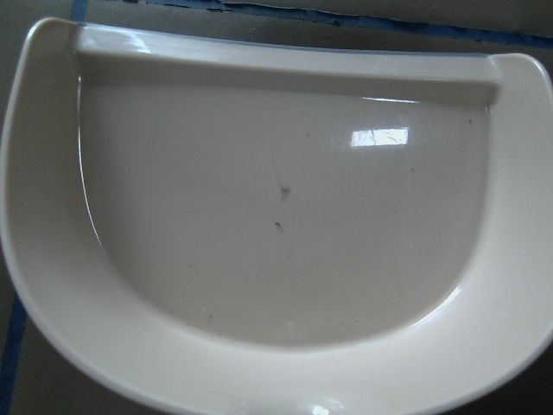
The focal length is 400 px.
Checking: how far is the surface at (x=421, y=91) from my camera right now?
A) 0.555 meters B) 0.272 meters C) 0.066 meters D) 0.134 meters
B)
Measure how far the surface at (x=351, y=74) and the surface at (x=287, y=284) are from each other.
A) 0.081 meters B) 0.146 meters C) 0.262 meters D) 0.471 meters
B)
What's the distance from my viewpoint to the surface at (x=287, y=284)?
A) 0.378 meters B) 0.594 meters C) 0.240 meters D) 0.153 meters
C)
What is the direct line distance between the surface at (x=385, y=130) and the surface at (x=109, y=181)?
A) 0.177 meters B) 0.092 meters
A)
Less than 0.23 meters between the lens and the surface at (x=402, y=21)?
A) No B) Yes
A)
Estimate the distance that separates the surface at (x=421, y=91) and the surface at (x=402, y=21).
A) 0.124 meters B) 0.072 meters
B)
